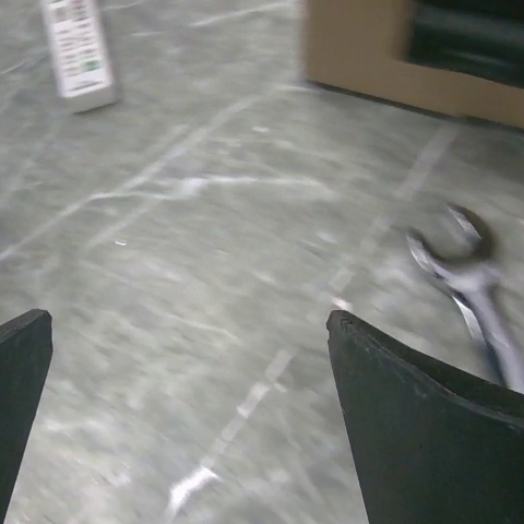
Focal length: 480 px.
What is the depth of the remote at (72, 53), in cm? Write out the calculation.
Physical size ~ 3.8 cm
Endpoints: (52, 58), (104, 46)
Size in the image = sqrt((104 - 52)**2 + (58 - 46)**2) = 53 px
Distance = focal length * physical size / size in the image = 480 * 3.8 / 53 = 34.4 cm
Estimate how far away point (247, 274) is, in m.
0.291
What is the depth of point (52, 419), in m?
0.279
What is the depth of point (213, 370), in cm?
27.7
